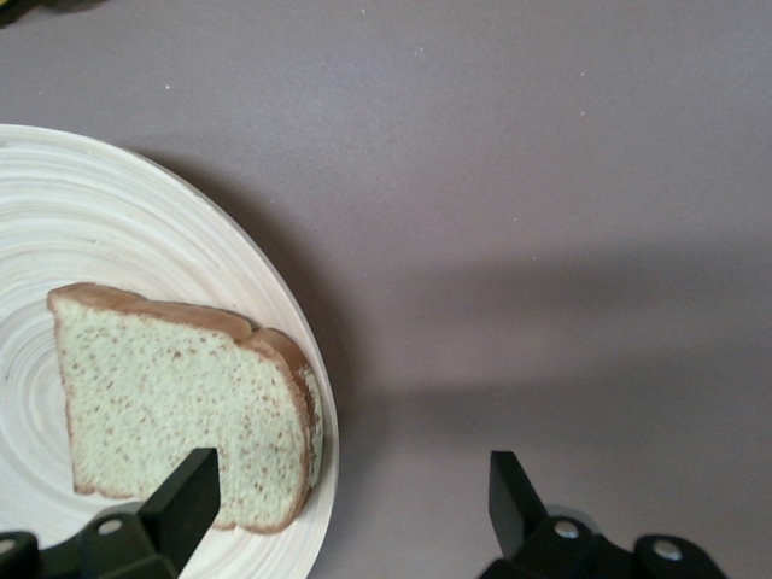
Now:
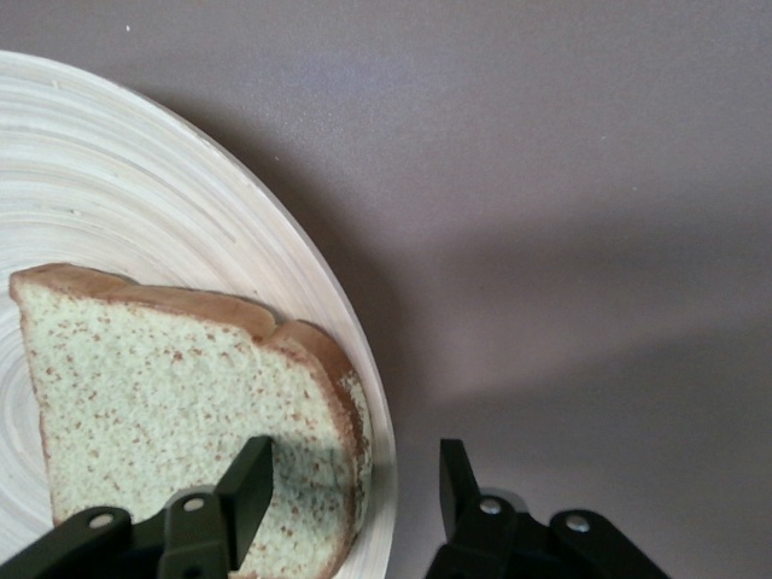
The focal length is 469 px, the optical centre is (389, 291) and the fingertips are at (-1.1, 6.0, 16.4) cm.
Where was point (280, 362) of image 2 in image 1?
[254, 358]
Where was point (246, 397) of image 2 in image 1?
[229, 384]
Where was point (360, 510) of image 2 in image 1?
[312, 468]
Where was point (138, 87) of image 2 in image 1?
[152, 156]
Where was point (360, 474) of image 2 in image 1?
[312, 440]
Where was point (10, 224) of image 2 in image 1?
[45, 250]
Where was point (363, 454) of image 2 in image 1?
[314, 425]
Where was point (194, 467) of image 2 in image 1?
[188, 439]
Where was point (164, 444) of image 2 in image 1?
[165, 422]
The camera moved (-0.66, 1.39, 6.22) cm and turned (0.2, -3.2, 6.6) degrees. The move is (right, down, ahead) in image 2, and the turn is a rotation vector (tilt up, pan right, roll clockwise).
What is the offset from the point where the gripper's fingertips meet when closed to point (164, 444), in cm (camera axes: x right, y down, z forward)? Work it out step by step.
Match in image 1: (165, 422)
Lens distortion: small
Corrected for the turn = (165, 422) rotated by (-0.2, 3.2, -6.6) degrees = (212, 443)
Shift in x = 212 - 164 = 48 px
Pixels from centre = 212 - 389 = -177 px
Depth = (focal length * move right - pixels from centre * move ahead) / shift = (469 * (-0.66) - (-177) * 6.22) / 48 = (-309.54 - (-1100.94)) / 48 = 791.4 / 48 = 16.5 cm
Right of the camera = (x - centre x) * depth / focal length = (164 - 389) * 16.5 / 469 = -7.9 cm
Down from the camera = (y - centre y) * depth / focal length = (444 - 291) * 16.5 / 469 = 5.4 cm
From the fingertips = (right, down, depth) - fingertips = (-7.9, 5.4, 16.5) - (-1.1, 6.0, 16.4) = (-6.8, -0.6, 0.1) cm
Between the fingers? no
